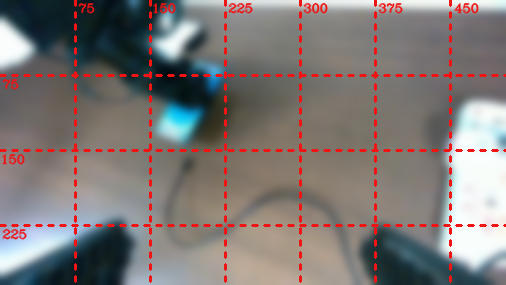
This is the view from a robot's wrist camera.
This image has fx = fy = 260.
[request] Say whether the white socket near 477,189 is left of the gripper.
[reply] No
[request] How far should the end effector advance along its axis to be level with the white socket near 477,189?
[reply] Approx. 18.3 centimeters
